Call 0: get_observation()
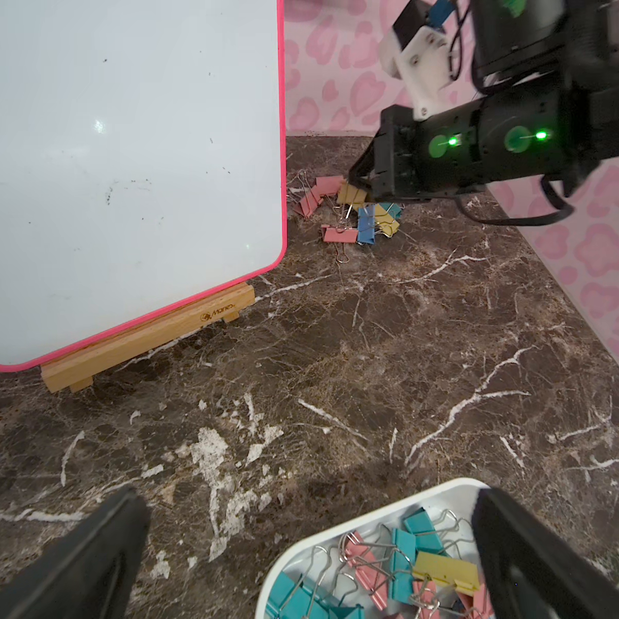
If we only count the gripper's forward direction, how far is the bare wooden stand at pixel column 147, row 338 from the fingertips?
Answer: 20 cm
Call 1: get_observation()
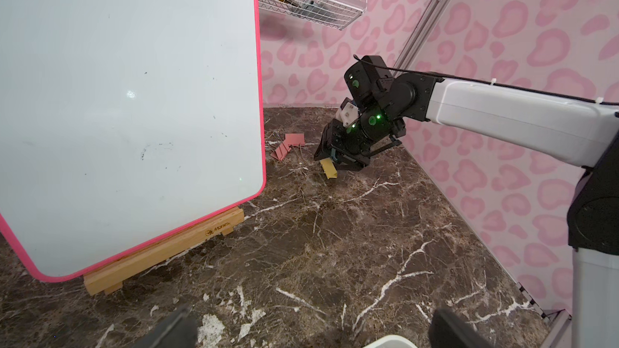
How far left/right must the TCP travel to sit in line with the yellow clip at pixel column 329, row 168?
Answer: right by 4 cm
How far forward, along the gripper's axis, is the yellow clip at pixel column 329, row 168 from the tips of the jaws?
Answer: 42 cm
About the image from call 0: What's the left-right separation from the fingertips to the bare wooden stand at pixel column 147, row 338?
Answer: left by 14 cm
